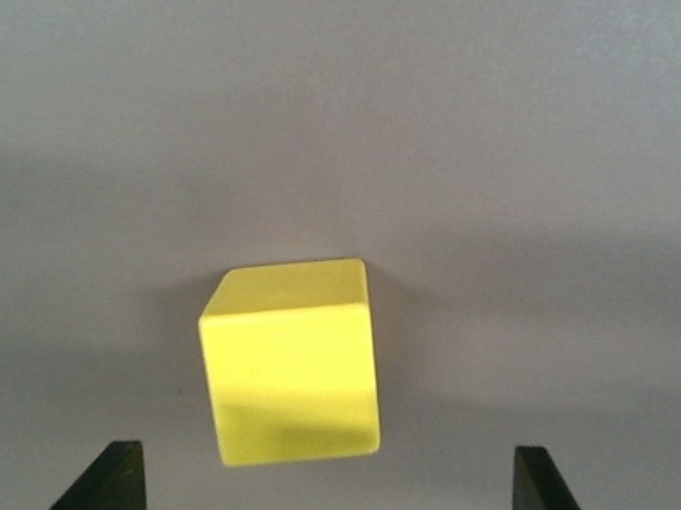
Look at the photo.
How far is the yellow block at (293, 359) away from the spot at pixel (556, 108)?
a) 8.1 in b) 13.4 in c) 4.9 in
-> c)
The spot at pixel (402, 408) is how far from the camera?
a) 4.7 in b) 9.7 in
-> b)
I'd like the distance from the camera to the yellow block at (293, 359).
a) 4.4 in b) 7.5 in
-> b)
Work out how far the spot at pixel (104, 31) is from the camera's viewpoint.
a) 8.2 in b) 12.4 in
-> a)
